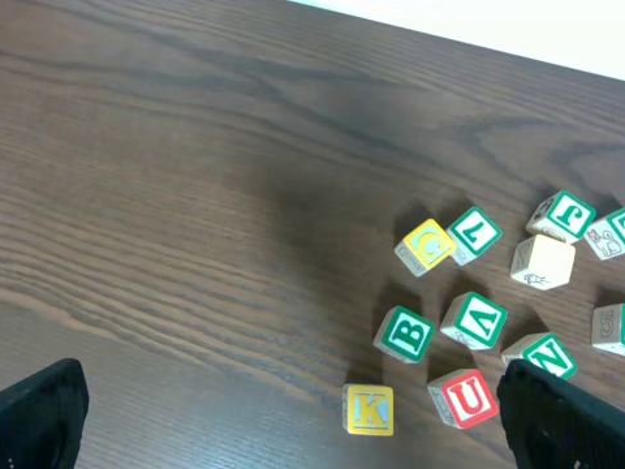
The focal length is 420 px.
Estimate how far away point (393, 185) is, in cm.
36.0
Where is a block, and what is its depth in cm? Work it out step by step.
Position in the image: (544, 255)
Edge pixels: (535, 287), (551, 239)
Apparent size = sqrt((551 - 535)^2 + (287 - 239)^2) = 51 px
True size: about 3.9 cm
Depth = focal length * true size / apparent size = 420 * 3.9 / 51 = 32.1 cm
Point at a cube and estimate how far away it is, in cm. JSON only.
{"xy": [466, 405], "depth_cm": 28.0}
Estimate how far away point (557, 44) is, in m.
0.382
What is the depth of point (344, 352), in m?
0.319
